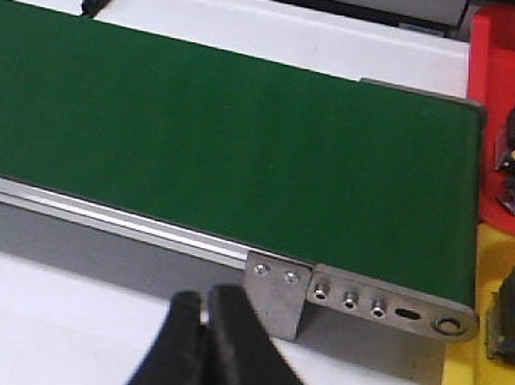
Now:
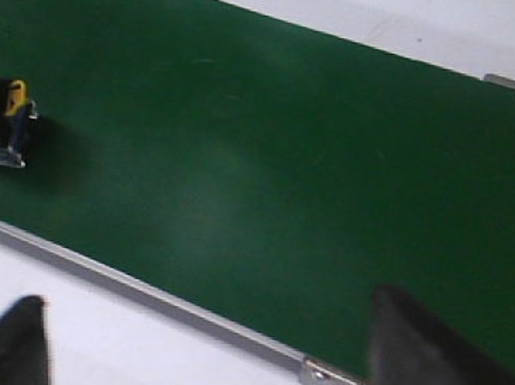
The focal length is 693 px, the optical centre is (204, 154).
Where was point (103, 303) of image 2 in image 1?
[58, 277]
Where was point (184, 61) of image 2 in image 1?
[134, 68]
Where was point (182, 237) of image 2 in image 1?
[141, 175]
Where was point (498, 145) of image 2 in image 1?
[375, 116]
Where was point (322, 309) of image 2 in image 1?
[258, 217]
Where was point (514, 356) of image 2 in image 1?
[406, 239]
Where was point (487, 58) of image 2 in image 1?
hidden
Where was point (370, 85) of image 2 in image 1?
[278, 83]
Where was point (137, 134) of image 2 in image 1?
[99, 112]
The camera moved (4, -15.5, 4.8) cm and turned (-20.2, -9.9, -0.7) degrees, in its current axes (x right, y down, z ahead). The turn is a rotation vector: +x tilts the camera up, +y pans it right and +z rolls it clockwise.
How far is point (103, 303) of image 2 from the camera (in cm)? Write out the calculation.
Match in image 1: (58, 277)
Lens distortion: small
Corrected for the turn = (58, 277) rotated by (20.2, 9.9, 0.7) degrees = (181, 28)
Parallax in y = 28 − 303 = -275 px
Pixels from centre = 28 − 154 = -126 px
Depth = (focal length × move down − pixels from centre × move ahead) / parallax = (693 × (-15.5) − (-126) × 4.8) / (-275) = (-10741.5 − (-604.8)) / (-275) = -10136.7 / (-275) = 36.9 cm
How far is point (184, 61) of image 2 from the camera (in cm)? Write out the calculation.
Match in image 1: (134, 68)
Lens distortion: small
Corrected for the turn = (134, 68) rotated by (20.2, 9.9, 0.7) degrees = (257, -204)
Parallax in y = -204 − 61 = -265 px
Pixels from centre = -204 − 154 = -358 px
Depth = (focal length × move down − pixels from centre × move ahead) / parallax = (693 × (-15.5) − (-358) × 4.8) / (-265) = (-10741.5 − (-1718.4)) / (-265) = -9023.1 / (-265) = 34.0 cm
